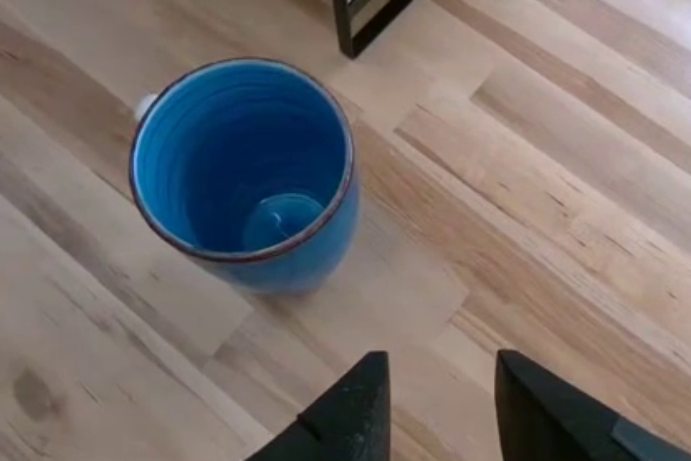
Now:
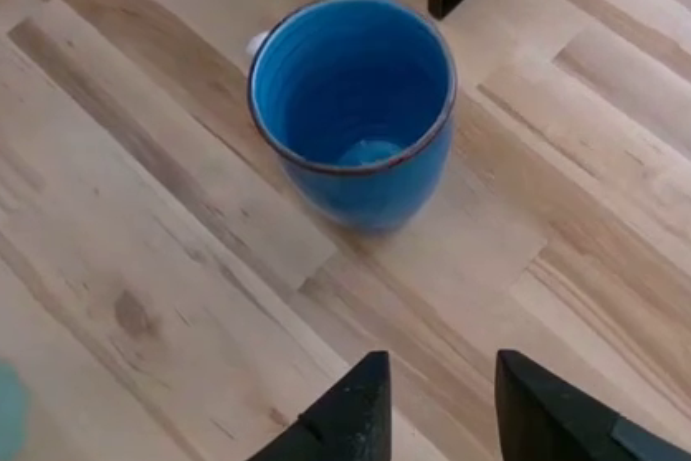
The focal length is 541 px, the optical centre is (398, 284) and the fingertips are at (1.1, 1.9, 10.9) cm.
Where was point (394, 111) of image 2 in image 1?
[297, 167]
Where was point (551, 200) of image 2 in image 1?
[472, 247]
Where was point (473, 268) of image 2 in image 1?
[395, 322]
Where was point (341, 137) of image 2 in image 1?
[247, 195]
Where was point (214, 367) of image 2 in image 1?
[125, 445]
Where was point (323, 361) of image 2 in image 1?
[242, 429]
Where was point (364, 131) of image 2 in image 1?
[269, 188]
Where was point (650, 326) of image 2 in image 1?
[575, 372]
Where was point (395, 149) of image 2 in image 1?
[306, 210]
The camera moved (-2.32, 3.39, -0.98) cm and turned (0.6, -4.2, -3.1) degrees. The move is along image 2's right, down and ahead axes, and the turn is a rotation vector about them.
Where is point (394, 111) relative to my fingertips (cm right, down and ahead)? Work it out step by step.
In image 1: (297, 167)
Lens distortion: small
Corrected for the turn = (297, 167) rotated by (-0.6, 4.2, 3.1) degrees = (344, 170)
Shift in y = 170 - 111 = 59 px
Pixels from centre = 170 - 284 = -114 px
Depth = (focal length × move down - pixels from centre × move ahead) / shift = (541 × 3.39 - (-114) × (-0.98)) / 59 = (1833.99 - 111.72) / 59 = 1722.27 / 59 = 29.2 cm
Right of the camera = (x - centre x) × depth / focal length = (394 - 398) × 29.2 / 541 = -0.2 cm
Down from the camera = (y - centre y) × depth / focal length = (111 - 284) × 29.2 / 541 = -9.3 cm
From the fingertips = (right, down, depth) - fingertips = (-0.2, -9.3, 29.2) - (1.1, 1.9, 10.9) = (-1.3, -11.2, 18.3) cm
Would closing now pinch that exact spot? no
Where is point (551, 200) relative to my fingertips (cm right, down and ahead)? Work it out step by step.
In image 1: (472, 247)
Lens distortion: small
Corrected for the turn = (472, 247) rotated by (-0.6, 4.2, 3.1) degrees = (515, 257)
Shift in y = 257 - 200 = 57 px
Pixels from centre = 257 - 284 = -27 px
Depth = (focal length × move down - pixels from centre × move ahead) / shift = (541 × 3.39 - (-27) × (-0.98)) / 57 = (1833.99 - 26.46) / 57 = 1807.53 / 57 = 31.7 cm
Right of the camera = (x - centre x) × depth / focal length = (551 - 398) × 31.7 / 541 = 9.0 cm
Down from the camera = (y - centre y) × depth / focal length = (200 - 284) × 31.7 / 541 = -4.9 cm
From the fingertips = (right, down, depth) - fingertips = (9.0, -4.9, 31.7) - (1.1, 1.9, 10.9) = (7.9, -6.8, 20.8) cm
Would closing now pinch that exact spot? no
